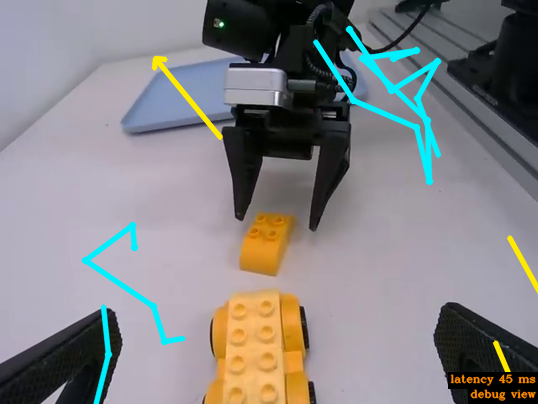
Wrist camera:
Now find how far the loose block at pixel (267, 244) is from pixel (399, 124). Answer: 27 cm
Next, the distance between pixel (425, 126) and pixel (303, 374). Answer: 34 cm
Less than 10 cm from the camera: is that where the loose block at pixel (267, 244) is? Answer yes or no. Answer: no
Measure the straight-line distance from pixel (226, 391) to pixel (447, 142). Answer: 35 cm
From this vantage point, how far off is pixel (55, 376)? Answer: 7 cm
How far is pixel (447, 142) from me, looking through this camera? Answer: 38 cm
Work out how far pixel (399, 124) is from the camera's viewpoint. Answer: 42 cm
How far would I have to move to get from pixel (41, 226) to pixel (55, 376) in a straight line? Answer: 35 cm
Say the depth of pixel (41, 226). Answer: 35 cm
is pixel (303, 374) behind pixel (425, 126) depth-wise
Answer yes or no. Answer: no
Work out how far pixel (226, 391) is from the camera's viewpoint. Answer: 16 cm
